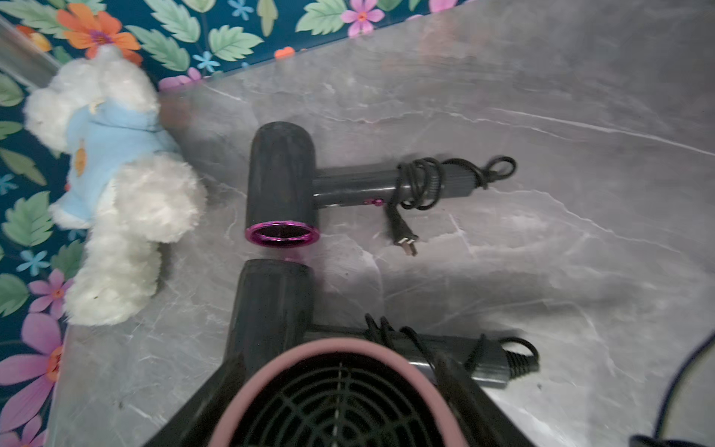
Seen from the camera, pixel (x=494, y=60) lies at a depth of 13.3 in.
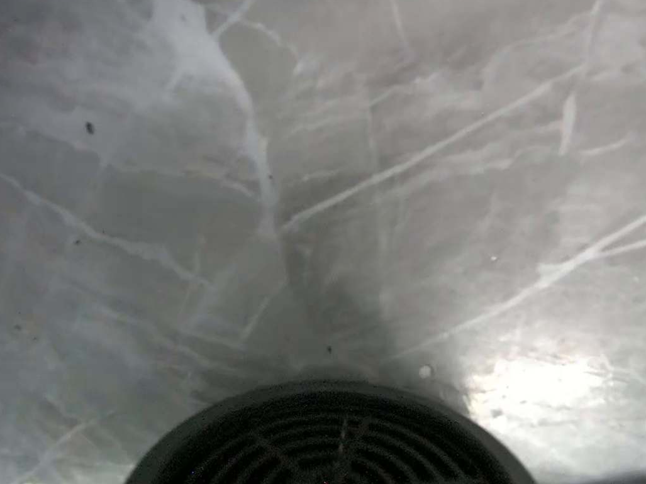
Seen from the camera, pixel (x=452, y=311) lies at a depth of 3.7 in.
